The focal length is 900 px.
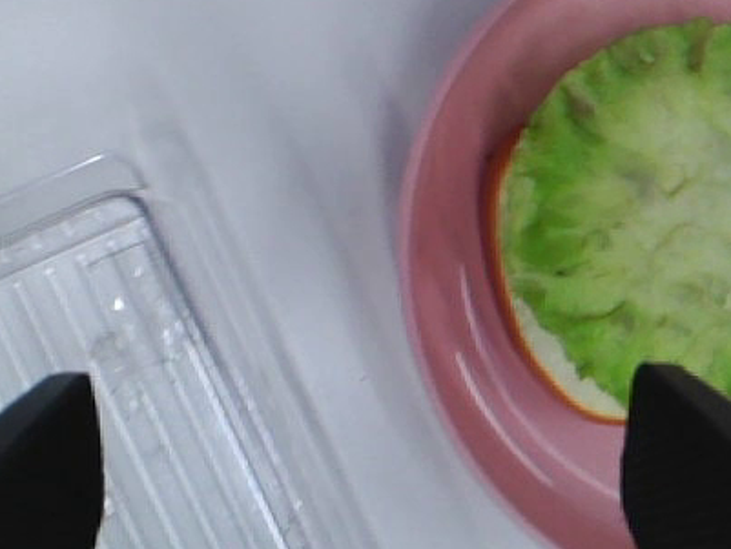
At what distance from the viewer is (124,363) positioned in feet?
0.956

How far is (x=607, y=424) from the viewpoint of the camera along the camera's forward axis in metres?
0.282

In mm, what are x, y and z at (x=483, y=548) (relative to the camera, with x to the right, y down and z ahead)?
(38, 87, 300)

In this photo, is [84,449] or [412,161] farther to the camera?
[412,161]

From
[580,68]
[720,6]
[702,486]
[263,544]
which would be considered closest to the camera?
[702,486]

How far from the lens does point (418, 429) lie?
296mm

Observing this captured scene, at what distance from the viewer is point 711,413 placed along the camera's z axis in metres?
0.104

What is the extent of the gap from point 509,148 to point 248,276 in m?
0.092

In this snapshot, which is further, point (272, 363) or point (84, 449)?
point (272, 363)

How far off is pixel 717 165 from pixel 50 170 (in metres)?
0.203

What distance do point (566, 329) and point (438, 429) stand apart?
5.8 centimetres

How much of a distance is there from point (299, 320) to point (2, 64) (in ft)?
0.408

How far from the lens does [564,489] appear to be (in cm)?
28.6

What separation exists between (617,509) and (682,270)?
0.262ft

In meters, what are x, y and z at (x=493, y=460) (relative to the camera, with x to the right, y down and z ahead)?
(0.038, 0.055, 0.277)

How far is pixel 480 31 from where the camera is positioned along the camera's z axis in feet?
0.821

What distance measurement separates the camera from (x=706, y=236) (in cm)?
26.2

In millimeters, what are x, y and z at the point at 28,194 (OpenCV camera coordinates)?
(-107, -26, 286)

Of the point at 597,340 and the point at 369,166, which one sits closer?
the point at 597,340

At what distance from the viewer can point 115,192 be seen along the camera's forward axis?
11.25 inches

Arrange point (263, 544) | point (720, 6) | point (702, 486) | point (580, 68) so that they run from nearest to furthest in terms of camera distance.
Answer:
1. point (702, 486)
2. point (580, 68)
3. point (720, 6)
4. point (263, 544)

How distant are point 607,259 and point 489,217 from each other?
0.120 ft

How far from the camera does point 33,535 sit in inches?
3.95
